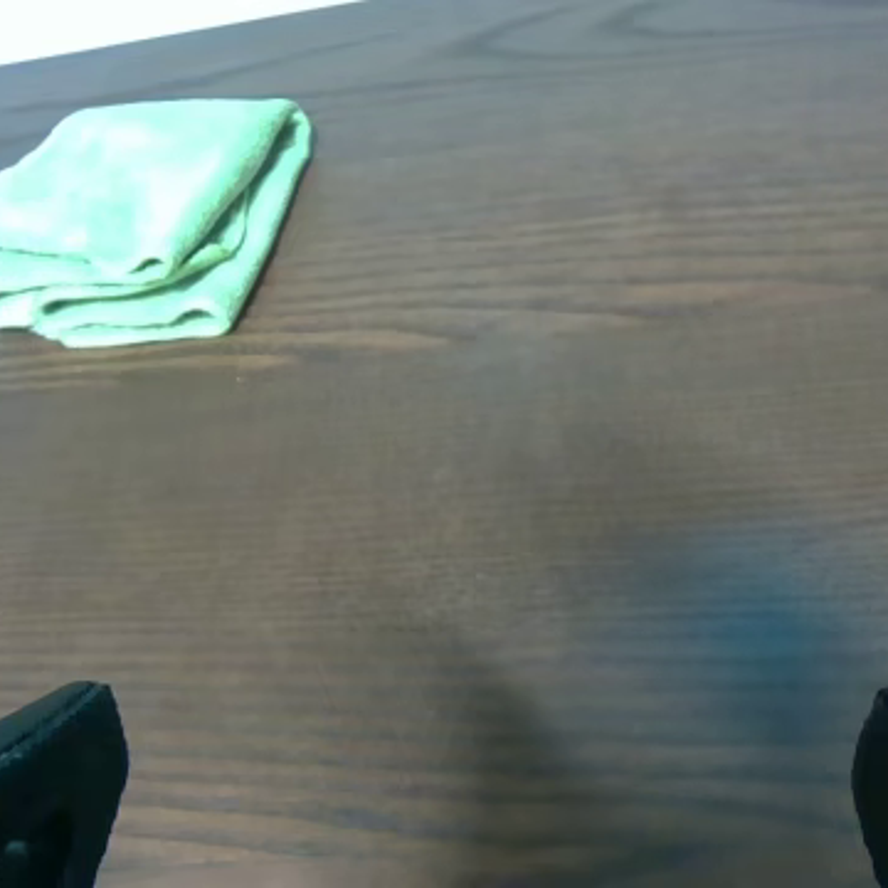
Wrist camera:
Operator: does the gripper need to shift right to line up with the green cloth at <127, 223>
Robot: no
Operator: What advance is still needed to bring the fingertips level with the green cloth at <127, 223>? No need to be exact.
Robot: about 0.29 m
